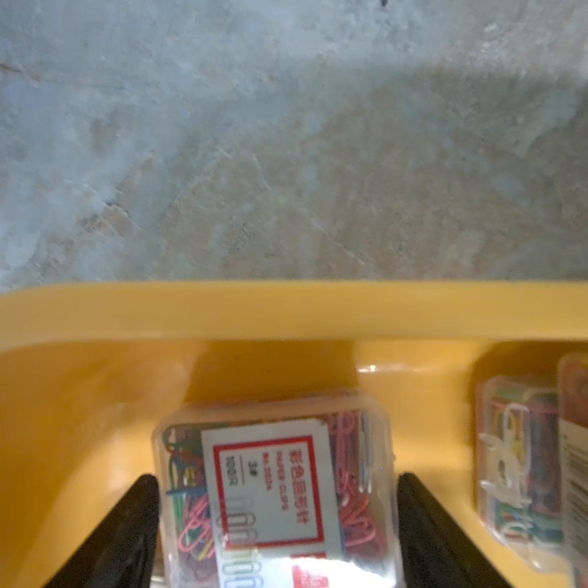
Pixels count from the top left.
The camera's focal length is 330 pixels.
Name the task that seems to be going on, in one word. Picking
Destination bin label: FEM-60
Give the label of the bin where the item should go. FEM-60
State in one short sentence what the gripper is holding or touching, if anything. The gripper's fingers are around a clear box of colourful paper clips.
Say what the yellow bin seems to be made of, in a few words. Smooth plastic
How much should the hand move in the plane at right angles to the fingers to point right at the box at pixel x=274, y=504? 0.1 centimetres left, 0.0 centimetres down
